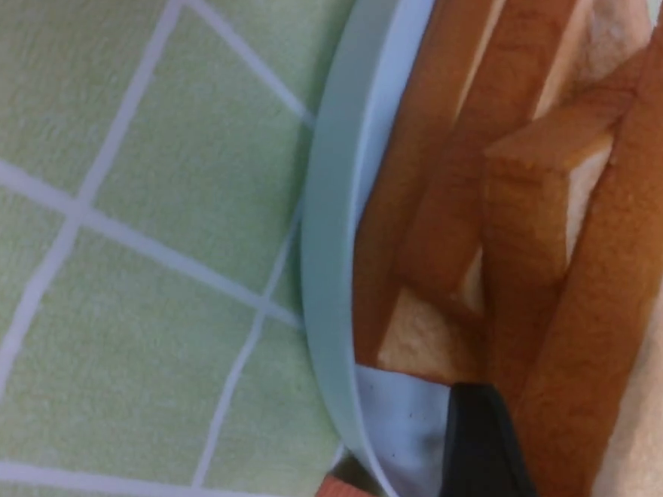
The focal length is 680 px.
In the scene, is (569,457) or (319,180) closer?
(569,457)

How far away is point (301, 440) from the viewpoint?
15.9cm

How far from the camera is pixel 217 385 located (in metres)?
0.133

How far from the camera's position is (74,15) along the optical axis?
0.324 feet

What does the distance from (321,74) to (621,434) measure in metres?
0.091

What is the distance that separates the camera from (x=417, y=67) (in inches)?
6.53

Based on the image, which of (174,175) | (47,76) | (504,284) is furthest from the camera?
(504,284)

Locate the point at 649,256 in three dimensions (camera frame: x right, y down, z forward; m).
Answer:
(0.058, 0.001, 0.123)

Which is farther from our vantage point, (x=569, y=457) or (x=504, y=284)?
(x=504, y=284)

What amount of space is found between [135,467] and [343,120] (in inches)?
2.95

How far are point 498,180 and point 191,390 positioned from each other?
0.070m

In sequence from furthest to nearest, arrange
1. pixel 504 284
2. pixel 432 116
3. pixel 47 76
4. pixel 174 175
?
pixel 432 116, pixel 504 284, pixel 174 175, pixel 47 76

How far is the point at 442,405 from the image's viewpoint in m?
0.213

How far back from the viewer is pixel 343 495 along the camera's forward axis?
0.539 ft

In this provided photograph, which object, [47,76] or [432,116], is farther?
[432,116]

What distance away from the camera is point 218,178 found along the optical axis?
0.411 feet

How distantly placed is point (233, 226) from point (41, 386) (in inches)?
1.74

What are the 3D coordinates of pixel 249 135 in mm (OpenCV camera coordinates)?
(-16, -21, 130)

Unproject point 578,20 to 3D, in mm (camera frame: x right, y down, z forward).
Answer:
(57, -53, 158)

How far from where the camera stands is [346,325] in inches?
5.29

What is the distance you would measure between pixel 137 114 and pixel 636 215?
9.1 cm

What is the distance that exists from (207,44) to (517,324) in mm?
81

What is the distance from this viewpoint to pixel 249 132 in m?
0.130
